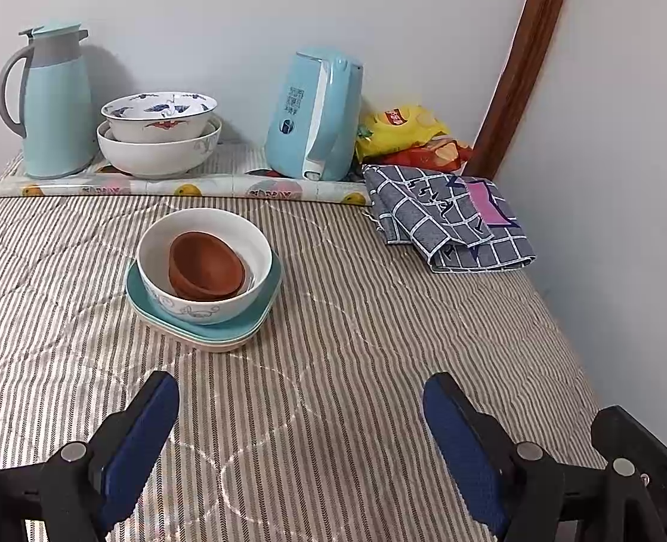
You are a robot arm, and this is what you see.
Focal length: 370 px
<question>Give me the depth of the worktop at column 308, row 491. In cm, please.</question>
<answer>25.4 centimetres, roughly.</answer>
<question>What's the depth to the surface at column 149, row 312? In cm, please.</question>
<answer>The surface at column 149, row 312 sits about 29.2 centimetres away.</answer>
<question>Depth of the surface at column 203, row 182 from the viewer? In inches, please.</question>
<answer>Roughly 18.7 inches.</answer>
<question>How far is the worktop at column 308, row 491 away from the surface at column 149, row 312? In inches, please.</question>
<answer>They're about 8.0 inches apart.</answer>
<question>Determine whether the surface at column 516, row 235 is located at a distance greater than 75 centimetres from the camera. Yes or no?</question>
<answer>No.</answer>
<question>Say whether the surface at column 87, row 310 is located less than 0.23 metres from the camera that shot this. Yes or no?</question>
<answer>No.</answer>
